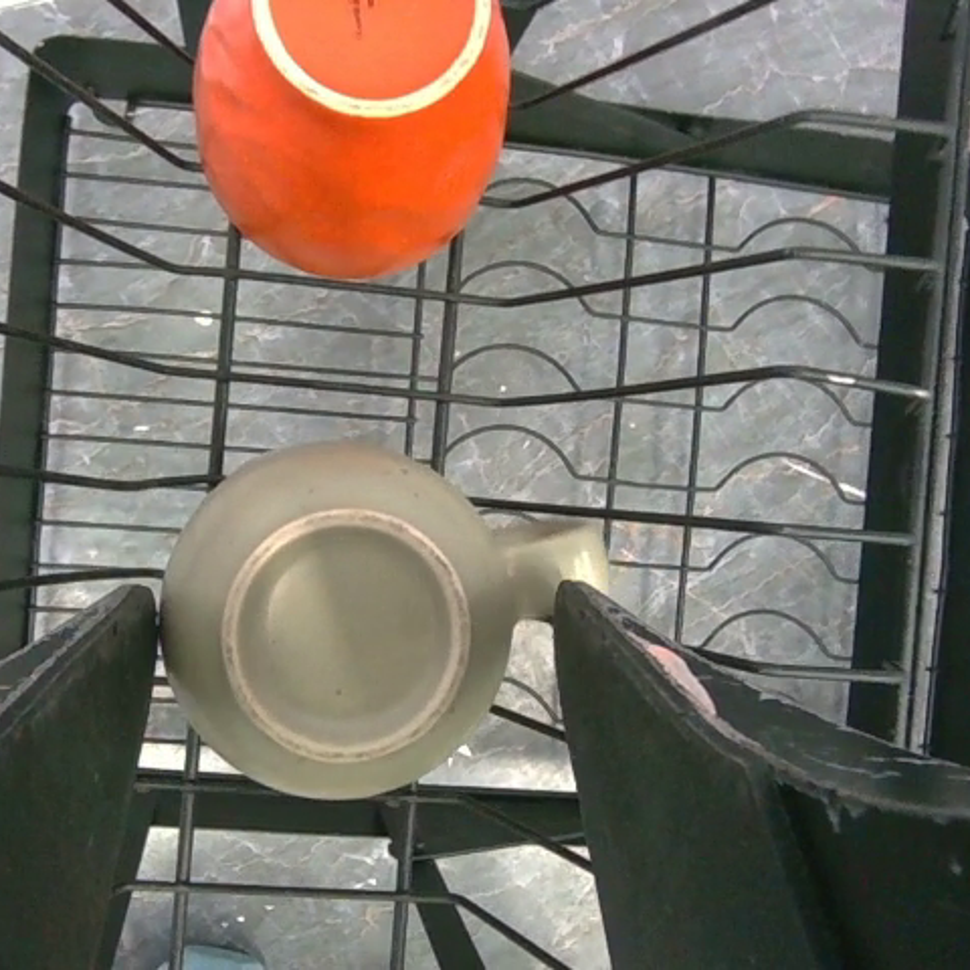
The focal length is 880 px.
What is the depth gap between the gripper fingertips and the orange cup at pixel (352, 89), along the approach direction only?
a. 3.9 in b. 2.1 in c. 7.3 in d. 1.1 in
b. 2.1 in
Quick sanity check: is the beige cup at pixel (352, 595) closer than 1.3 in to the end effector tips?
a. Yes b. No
a. Yes
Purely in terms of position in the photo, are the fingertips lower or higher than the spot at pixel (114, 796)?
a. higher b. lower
a. higher
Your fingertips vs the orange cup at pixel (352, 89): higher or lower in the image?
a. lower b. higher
a. lower
